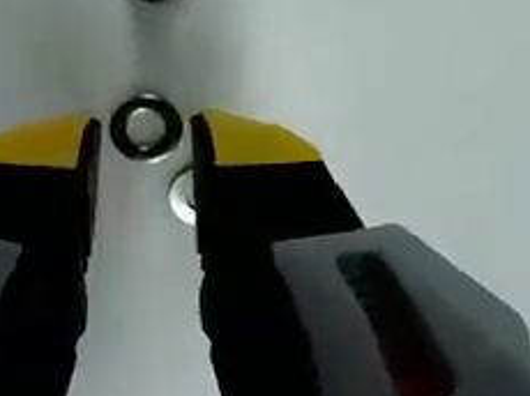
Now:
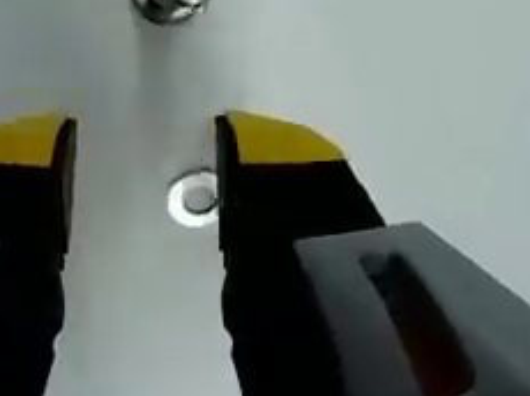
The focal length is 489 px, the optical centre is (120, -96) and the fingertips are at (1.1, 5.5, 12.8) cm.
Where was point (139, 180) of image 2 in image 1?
[140, 174]
